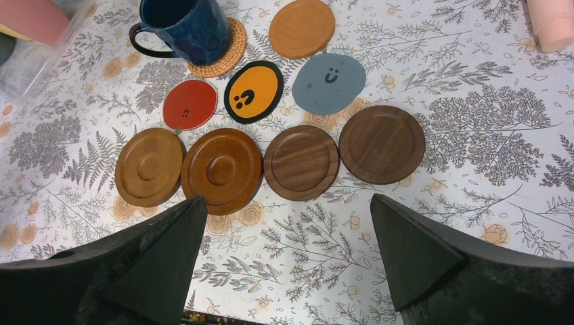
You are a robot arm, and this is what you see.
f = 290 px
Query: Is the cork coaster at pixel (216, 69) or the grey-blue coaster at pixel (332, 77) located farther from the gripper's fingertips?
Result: The cork coaster.
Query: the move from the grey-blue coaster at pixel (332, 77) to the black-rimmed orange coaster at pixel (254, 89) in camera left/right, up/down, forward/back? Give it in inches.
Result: Left: 3.9 in, down: 0.3 in, forward: 1.0 in.
